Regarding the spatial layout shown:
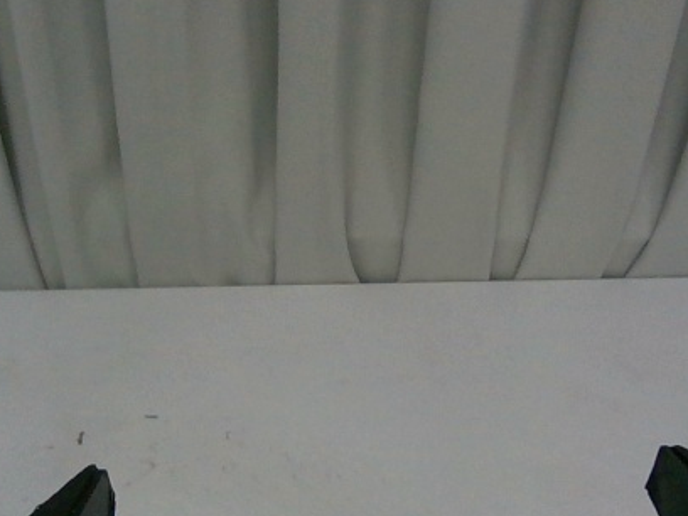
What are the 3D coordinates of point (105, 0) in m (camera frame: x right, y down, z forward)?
(-0.178, -0.191, 0.505)

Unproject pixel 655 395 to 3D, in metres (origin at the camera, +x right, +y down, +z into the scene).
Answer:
(0.255, 0.114, 0.559)

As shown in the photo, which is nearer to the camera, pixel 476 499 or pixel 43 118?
pixel 476 499

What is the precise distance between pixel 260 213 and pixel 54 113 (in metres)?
0.192

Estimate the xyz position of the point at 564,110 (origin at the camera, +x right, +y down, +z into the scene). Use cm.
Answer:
(18.4, -12.3, 59.1)

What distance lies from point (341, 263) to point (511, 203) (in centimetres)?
16.6

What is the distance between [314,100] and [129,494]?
0.336 metres

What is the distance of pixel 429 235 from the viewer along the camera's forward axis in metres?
0.631

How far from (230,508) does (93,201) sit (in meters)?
0.317

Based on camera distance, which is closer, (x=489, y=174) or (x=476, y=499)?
(x=476, y=499)

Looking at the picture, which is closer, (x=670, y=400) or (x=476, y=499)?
(x=476, y=499)

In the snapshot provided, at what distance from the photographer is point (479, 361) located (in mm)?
597

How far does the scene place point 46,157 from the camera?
1.871 ft

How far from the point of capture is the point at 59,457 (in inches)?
17.94

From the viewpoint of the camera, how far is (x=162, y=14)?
0.518 m

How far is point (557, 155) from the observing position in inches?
24.03

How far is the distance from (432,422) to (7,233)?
41.3 cm

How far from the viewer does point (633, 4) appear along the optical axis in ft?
1.811

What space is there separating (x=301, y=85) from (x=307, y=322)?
0.222 meters

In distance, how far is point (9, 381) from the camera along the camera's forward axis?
1.771ft

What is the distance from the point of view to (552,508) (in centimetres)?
43.3
